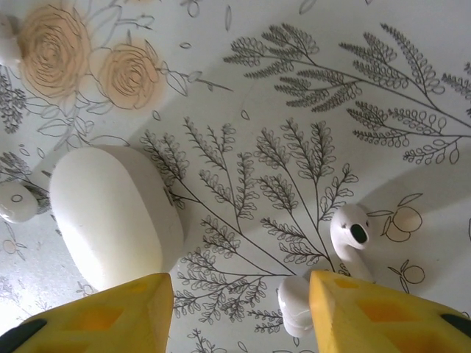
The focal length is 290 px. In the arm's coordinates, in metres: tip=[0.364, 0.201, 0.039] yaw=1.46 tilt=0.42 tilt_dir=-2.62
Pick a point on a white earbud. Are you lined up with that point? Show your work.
White earbud: at (350, 228)
Going straight down, the gripper lands at: (255, 257)
Offset right in the picture ≈ 0.034 m
Offset up in the picture ≈ 0.019 m
Picture right, in the arm's axes = (cos(yaw), sin(yaw)) = (cos(1.46), sin(1.46)) = (0.111, 0.994)
Picture up, in the arm's axes = (-sin(yaw), cos(yaw)) = (-0.994, 0.111)
Move = offset right · picture right + offset up · picture up = 0.034 · (0.111, 0.994) + 0.019 · (-0.994, 0.111) = (-0.015, 0.036) m
New position = tip + move = (0.364, 0.201) + (-0.015, 0.036) = (0.349, 0.237) m
Distance to move = √((-0.015)² + 0.036²) = 0.039 m
Lined up (within 0.02 m)? 0.039 ≥ 0.02, so no
